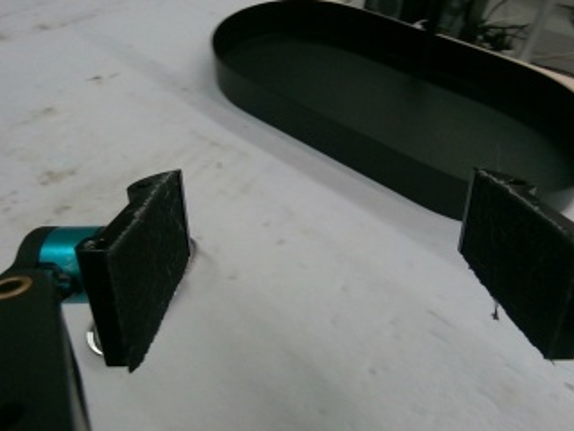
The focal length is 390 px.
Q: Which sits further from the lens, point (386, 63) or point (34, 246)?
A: point (386, 63)
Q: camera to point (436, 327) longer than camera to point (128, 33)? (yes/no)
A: no
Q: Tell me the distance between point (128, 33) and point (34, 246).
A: 355 millimeters
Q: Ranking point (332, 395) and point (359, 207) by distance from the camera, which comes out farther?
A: point (359, 207)
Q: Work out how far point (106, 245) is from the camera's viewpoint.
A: 74 millimeters
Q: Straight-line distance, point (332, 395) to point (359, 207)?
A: 109 millimeters
